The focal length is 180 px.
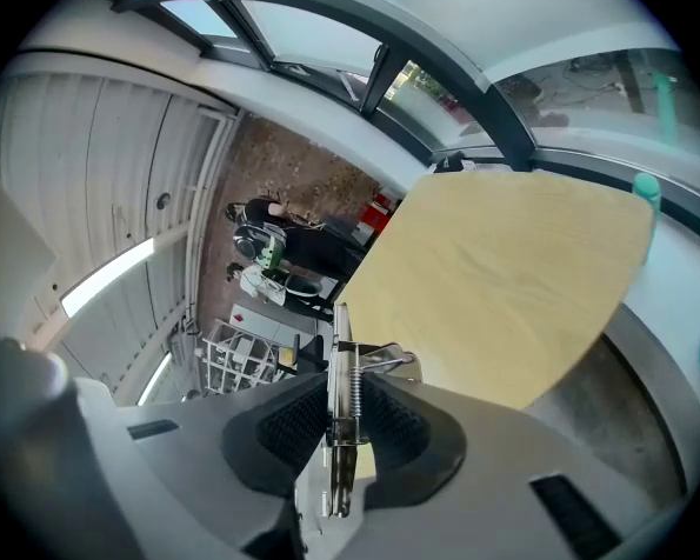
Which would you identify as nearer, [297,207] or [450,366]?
[450,366]

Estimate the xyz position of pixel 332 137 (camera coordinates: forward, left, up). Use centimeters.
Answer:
(117.5, 13.4, 111.6)

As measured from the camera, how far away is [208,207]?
2.250 meters

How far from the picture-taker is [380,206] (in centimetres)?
225.8

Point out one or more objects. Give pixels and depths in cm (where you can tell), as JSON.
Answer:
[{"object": "table", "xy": [512, 277], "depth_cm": 17.7}, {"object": "clipboard", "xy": [338, 332]}]

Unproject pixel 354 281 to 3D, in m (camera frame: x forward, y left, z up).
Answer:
(0.661, -0.018, -0.007)

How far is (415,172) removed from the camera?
1.332 metres

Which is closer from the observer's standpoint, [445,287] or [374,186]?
[445,287]

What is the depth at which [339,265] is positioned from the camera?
5.102 ft

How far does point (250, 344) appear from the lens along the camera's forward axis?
358.5 centimetres

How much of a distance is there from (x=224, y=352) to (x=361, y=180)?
436.7 cm

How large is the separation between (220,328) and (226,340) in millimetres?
336

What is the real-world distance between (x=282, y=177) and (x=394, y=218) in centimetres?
237.2

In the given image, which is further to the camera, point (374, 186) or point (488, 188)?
point (374, 186)

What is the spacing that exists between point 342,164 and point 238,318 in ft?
9.735

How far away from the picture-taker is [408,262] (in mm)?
404

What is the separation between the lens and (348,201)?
250.5cm

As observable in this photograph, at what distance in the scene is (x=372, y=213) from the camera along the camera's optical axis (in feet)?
5.927
